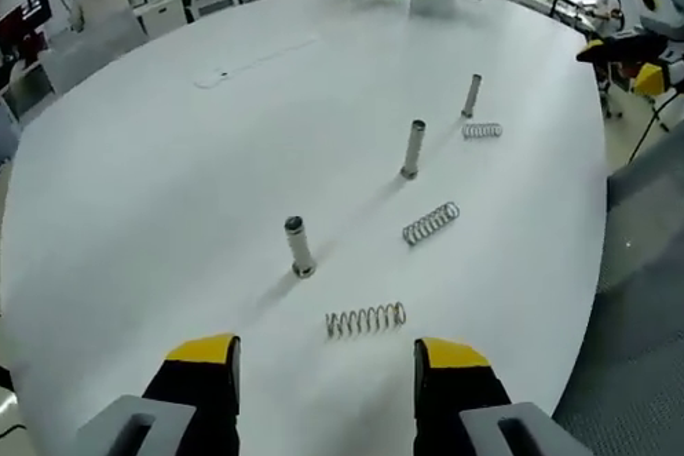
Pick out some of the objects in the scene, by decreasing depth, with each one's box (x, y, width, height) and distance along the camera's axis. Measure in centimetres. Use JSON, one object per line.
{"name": "white cable", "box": [193, 37, 125, 53], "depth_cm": 43.6}
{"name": "metal spring", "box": [462, 123, 40, 16], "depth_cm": 30.5}
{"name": "metal pin", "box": [400, 120, 25, 59], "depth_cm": 26.0}
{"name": "metal spring", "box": [402, 203, 58, 44], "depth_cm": 22.9}
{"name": "metal pin", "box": [285, 216, 32, 62], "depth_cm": 19.9}
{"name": "metal spring", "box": [326, 302, 81, 37], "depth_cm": 18.8}

